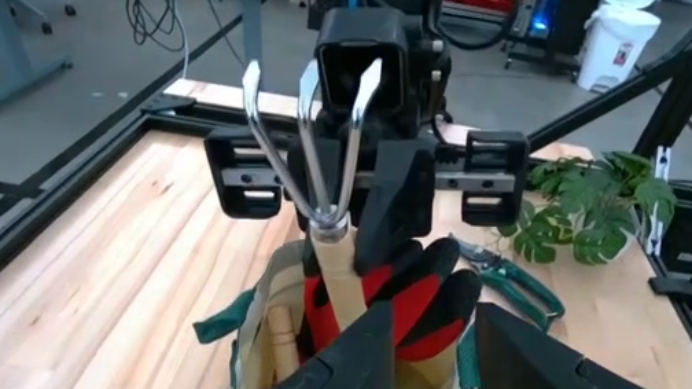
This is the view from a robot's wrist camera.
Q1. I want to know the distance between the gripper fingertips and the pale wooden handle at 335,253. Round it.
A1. 9 centimetres.

